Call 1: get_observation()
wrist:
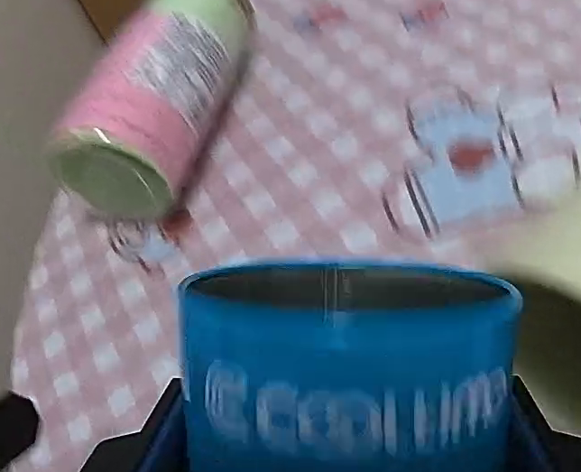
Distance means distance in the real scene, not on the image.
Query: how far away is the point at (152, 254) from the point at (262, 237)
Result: About 0.058 m
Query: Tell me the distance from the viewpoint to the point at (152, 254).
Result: About 0.263 m
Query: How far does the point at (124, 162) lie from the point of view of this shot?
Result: About 0.235 m
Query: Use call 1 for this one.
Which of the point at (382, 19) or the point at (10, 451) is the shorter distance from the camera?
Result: The point at (10, 451)
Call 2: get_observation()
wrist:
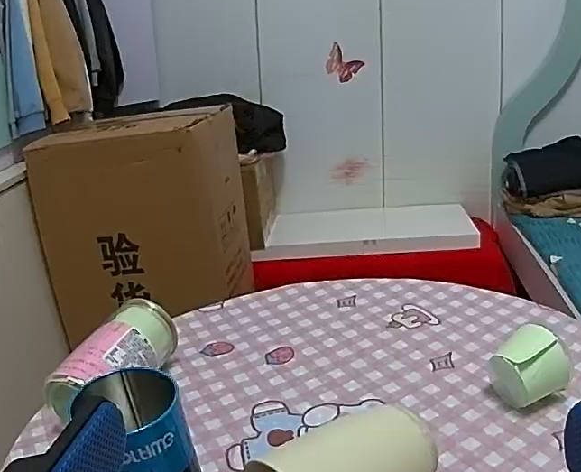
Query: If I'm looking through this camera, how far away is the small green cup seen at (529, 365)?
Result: About 0.383 m
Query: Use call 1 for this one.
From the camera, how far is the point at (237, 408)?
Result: About 0.085 m
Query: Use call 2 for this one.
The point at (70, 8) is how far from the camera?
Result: About 1.439 m
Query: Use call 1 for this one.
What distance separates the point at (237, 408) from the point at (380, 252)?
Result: About 0.145 m
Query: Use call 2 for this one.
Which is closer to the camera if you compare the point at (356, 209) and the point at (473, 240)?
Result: The point at (473, 240)
